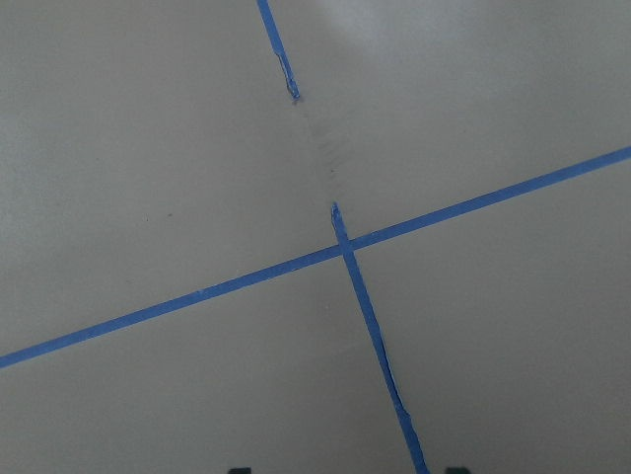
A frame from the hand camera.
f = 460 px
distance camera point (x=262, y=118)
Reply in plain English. From the look of it, point (x=262, y=118) is 43.3 cm from the camera.
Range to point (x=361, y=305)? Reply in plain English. From the viewpoint of this photo, point (x=361, y=305) is 39.3 cm away.
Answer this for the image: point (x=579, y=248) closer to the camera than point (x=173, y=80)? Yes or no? yes
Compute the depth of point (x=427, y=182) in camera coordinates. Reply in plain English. In camera coordinates, point (x=427, y=182) has a depth of 40.8 cm.
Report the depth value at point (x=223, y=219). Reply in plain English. The camera is separated from point (x=223, y=219) by 41.8 cm.
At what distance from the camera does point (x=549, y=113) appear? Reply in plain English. In this image, the depth of point (x=549, y=113) is roughly 41.0 cm.
